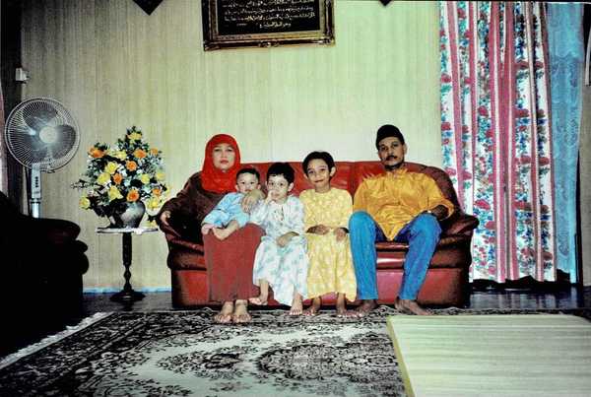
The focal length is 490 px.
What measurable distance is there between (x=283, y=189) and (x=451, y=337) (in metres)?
1.58

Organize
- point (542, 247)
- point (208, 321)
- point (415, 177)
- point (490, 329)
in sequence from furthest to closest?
1. point (542, 247)
2. point (415, 177)
3. point (208, 321)
4. point (490, 329)

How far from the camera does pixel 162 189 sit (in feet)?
11.7

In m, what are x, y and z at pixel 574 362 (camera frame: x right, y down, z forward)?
(0.81, 0.48, 1.43)

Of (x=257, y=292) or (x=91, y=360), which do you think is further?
(x=257, y=292)

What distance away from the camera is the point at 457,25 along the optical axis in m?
3.89

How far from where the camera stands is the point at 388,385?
5.41 ft

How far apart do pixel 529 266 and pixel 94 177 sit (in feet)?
10.9

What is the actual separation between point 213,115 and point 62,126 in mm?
1241

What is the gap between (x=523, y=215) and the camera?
12.5 feet

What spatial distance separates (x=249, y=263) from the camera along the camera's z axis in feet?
9.31

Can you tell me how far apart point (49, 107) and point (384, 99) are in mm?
2474

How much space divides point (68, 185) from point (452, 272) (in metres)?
3.16

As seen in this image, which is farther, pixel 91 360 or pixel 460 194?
pixel 460 194

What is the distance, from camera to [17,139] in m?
3.12

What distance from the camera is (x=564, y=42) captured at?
387 cm

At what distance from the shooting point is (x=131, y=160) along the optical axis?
11.5ft

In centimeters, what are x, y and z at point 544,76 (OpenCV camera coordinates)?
(192, -94, 378)

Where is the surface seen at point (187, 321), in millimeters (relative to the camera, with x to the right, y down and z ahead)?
(-602, 687, 2732)

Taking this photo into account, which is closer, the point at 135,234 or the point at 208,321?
the point at 208,321

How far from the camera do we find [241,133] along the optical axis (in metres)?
4.08

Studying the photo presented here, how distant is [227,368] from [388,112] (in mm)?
2712

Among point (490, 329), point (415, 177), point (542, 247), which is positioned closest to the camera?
point (490, 329)
